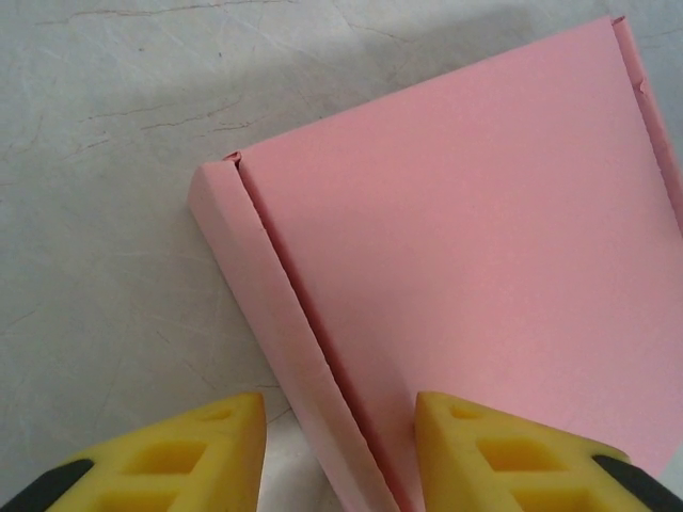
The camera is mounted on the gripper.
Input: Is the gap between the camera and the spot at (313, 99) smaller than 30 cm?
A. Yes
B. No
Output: A.
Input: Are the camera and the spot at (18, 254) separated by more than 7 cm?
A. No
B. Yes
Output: B.
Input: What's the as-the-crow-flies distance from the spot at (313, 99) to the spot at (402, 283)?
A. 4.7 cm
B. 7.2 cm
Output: B.
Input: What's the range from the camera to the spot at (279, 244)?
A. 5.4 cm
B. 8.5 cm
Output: B.
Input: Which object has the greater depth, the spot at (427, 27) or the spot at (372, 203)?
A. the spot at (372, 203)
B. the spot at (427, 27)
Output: B.
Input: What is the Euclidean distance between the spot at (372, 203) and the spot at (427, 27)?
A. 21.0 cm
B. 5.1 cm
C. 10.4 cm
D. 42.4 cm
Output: C.
